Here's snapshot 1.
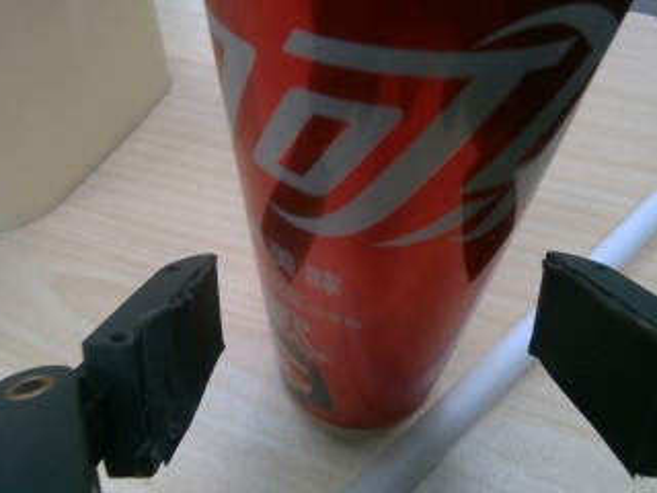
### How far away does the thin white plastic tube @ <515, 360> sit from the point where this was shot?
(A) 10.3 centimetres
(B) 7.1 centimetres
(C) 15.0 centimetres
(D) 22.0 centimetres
C

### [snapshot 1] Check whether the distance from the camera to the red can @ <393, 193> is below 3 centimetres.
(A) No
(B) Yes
A

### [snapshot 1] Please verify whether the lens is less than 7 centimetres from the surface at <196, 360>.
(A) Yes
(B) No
B

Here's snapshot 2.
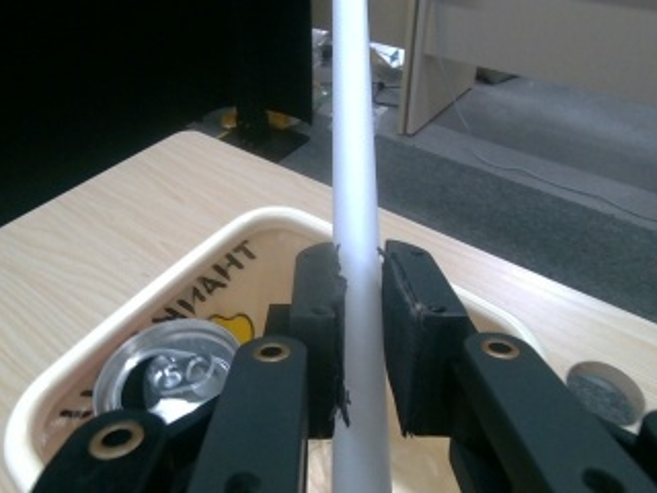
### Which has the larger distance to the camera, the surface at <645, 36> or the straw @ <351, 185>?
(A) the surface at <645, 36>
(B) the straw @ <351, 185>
A

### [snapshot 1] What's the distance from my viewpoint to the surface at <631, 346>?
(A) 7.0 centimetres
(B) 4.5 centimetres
A

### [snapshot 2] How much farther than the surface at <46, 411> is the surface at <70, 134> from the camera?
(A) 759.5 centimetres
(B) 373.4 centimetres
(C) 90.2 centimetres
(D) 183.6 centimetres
C

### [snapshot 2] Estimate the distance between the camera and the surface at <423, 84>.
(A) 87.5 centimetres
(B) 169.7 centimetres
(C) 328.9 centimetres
B

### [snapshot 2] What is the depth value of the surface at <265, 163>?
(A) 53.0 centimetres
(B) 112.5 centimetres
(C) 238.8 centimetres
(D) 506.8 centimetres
A

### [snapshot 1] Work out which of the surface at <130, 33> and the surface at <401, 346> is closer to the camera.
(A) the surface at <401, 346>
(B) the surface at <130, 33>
A

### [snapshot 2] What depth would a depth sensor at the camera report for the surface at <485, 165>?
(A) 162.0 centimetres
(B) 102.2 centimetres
A

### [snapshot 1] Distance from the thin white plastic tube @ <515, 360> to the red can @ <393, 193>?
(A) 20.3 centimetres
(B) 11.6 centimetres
B

